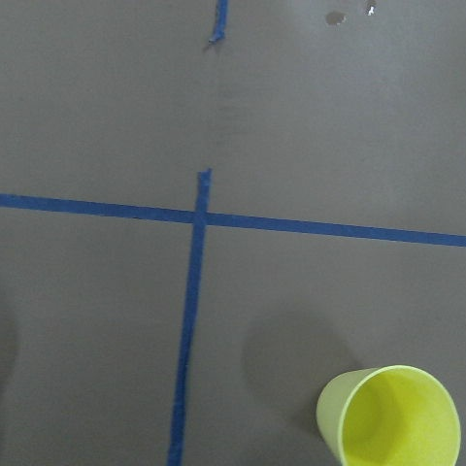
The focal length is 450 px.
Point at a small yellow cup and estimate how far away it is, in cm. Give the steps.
Position in the image: (387, 416)
Endpoints: (316, 415), (457, 415)
Size in the image = 457 - 316 = 141 px
Physical size ~ 9.3 cm
Distance from the camera = focal length * physical size / size in the image = 450 * 9.3 / 141 = 29.7 cm
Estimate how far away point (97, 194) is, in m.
0.336
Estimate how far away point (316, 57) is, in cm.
39.8
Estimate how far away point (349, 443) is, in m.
0.329
